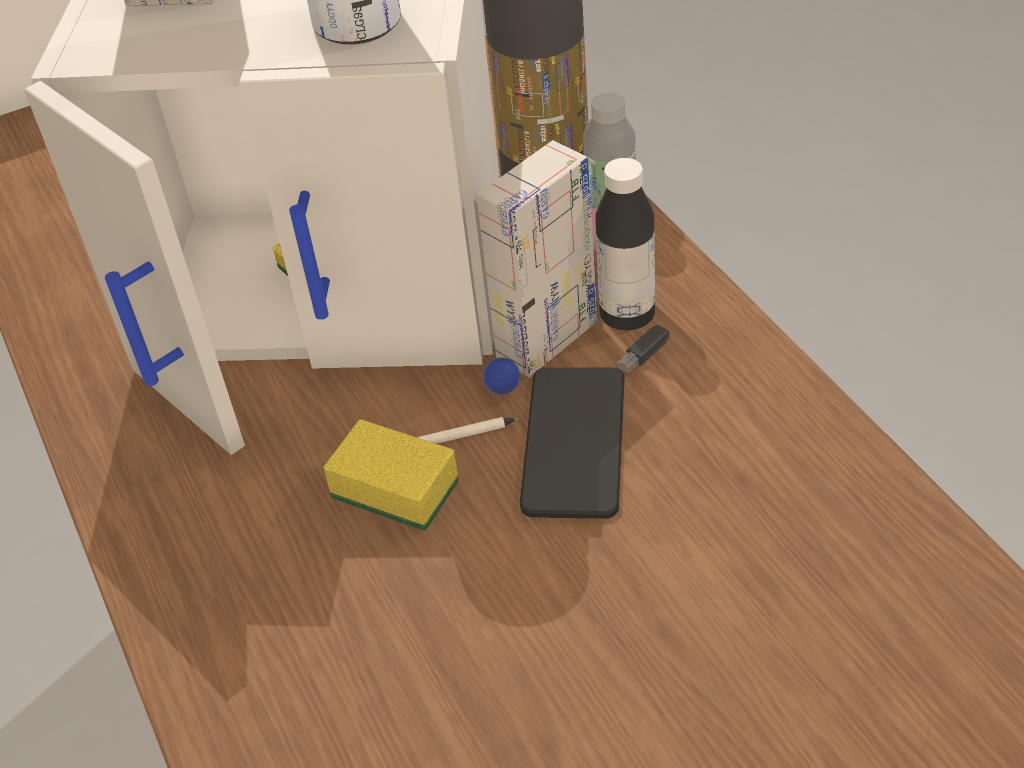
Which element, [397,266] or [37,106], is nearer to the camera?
[37,106]

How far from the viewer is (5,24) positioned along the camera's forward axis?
145.5cm

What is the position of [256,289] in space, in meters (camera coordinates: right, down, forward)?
(-0.230, -0.085, 1.256)

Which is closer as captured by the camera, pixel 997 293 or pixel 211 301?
pixel 211 301

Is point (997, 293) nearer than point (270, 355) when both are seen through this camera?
No

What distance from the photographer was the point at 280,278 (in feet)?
4.147

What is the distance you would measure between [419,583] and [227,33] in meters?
0.432

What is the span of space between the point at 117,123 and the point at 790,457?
60.8 cm

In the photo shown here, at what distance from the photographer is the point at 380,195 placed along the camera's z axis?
1056 millimetres

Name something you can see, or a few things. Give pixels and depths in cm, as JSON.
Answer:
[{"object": "phone", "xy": [573, 443], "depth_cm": 110.3}, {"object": "plug", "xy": [643, 348], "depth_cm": 116.5}]

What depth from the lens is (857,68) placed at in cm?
298.6

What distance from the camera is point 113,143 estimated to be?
0.947 meters

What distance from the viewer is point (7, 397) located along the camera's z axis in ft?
8.142

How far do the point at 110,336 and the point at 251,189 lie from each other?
0.632ft

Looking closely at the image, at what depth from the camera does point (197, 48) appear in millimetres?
1024

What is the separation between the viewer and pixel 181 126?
1265 mm

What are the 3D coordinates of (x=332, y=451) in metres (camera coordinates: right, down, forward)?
(-0.145, 0.055, 1.129)

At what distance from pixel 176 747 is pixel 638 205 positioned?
53.8 cm
